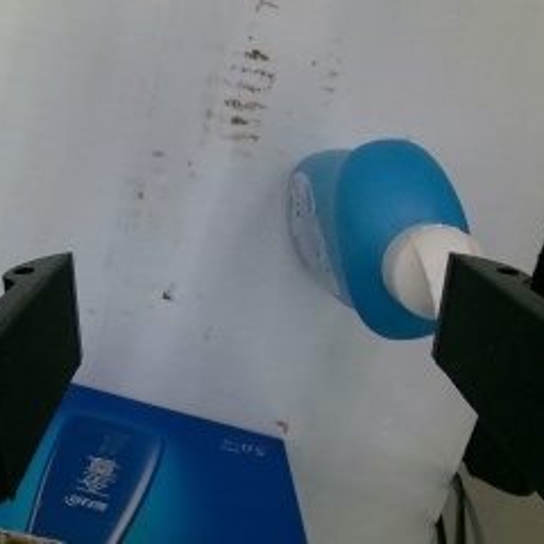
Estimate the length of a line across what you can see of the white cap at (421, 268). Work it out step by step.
Actual size: about 3.0 cm
Edges: (399, 300), (450, 228)
Apparent size = sqrt((450 - 399)^2 + (300 - 228)^2) = 88 px
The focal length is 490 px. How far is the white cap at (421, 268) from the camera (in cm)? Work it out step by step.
Depth = focal length * actual size / apparent size = 490 * 3.0 / 88 = 16.7 cm
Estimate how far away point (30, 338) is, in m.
0.082
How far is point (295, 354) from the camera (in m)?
0.373
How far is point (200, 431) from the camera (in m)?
0.359
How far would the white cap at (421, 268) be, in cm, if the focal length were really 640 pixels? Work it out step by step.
Depth = focal length * actual size / apparent size = 640 * 3.0 / 88 = 21.8 cm
